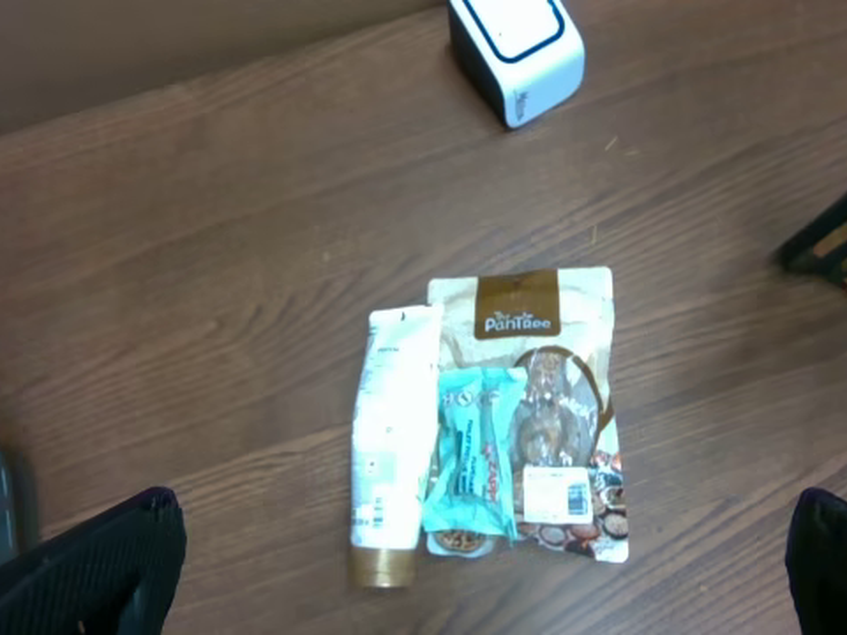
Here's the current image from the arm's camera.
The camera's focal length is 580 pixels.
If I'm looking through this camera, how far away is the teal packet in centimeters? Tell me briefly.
41.6 cm from the camera.
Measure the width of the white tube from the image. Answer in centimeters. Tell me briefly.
About 6.2 cm, judging by the image.
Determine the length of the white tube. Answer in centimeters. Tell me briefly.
21.5 cm or so.
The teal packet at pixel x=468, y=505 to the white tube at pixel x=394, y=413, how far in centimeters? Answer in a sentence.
My estimate is 9.0 cm.
